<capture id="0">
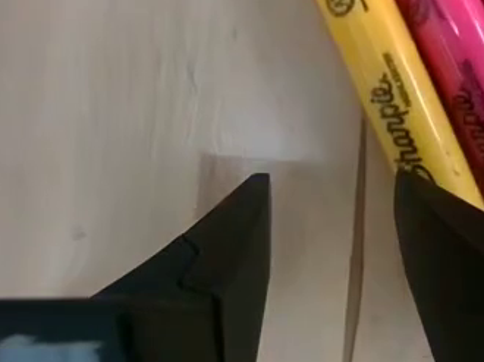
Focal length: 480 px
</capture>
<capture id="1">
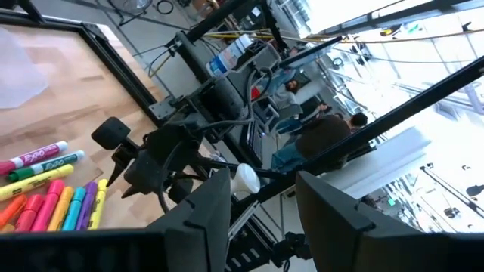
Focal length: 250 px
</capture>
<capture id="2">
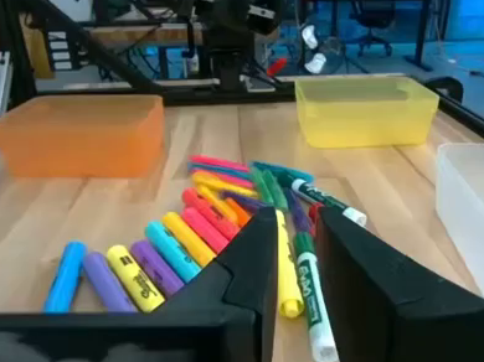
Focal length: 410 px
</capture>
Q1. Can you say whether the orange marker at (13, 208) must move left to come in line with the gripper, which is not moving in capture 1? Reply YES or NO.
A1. NO.

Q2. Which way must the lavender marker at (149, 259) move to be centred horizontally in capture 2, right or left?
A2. Right.

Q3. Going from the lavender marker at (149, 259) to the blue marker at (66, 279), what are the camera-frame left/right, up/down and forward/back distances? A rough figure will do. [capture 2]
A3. 60 mm to the left, 11 mm down, 17 mm back.

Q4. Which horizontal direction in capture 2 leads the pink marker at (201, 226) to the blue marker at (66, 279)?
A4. Left.

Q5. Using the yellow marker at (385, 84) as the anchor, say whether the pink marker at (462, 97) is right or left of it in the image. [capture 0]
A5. Right.

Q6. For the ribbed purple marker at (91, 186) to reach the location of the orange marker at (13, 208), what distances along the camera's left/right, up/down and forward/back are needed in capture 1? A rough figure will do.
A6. 35 mm to the left, 8 mm down, 113 mm back.

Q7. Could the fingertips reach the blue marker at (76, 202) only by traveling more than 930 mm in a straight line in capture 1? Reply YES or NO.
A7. NO.

